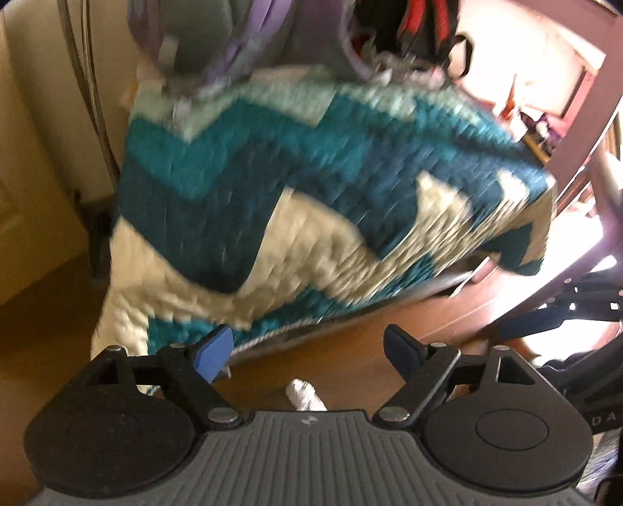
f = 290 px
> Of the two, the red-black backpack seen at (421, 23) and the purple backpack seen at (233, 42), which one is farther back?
the red-black backpack
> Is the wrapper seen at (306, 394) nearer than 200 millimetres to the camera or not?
no
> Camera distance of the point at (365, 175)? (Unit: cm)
approximately 27.5 centimetres
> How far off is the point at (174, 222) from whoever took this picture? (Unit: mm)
approximately 218 millimetres
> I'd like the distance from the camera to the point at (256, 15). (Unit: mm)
approximately 244 millimetres
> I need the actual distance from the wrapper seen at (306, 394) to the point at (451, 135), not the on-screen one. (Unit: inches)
approximately 19.4 inches
